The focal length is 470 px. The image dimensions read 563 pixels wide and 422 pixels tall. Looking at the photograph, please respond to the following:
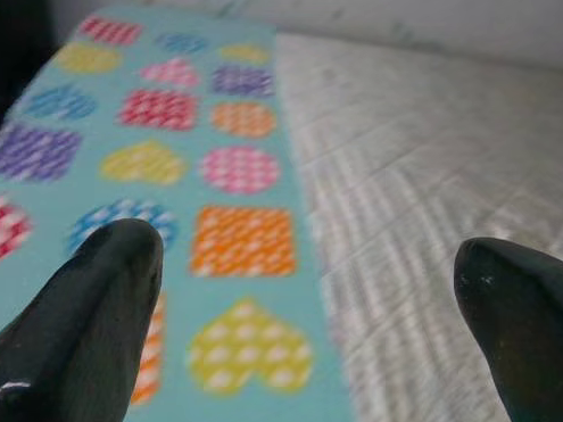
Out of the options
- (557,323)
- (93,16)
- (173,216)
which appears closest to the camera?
(557,323)

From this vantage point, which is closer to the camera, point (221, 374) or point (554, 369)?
point (554, 369)

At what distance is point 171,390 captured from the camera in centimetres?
42.2

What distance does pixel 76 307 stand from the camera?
2.60 inches

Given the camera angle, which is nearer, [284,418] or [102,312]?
[102,312]

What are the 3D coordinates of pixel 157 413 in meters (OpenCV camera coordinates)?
(-0.110, 0.181, 0.403)

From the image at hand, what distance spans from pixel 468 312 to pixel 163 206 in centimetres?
57.3

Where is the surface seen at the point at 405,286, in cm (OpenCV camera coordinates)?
(15.7, 9.5, 57.8)

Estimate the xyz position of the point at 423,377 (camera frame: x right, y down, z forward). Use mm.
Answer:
(149, 174, 475)

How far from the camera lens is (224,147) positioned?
0.77 metres

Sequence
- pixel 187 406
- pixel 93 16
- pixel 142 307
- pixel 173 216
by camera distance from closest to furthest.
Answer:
pixel 142 307, pixel 187 406, pixel 173 216, pixel 93 16

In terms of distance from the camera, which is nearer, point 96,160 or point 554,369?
point 554,369

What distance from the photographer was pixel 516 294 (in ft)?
0.26

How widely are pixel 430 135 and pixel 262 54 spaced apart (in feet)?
1.50

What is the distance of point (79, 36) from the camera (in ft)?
3.26

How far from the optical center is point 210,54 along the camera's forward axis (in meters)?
1.06

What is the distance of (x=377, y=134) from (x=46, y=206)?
593 millimetres

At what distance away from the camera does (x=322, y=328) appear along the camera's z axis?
0.51 m

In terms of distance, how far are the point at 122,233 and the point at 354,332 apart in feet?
1.49

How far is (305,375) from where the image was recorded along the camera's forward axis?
45.5 cm

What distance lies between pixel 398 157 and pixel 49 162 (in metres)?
0.58

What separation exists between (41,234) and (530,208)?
74.5 cm

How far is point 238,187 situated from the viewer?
27.40 inches
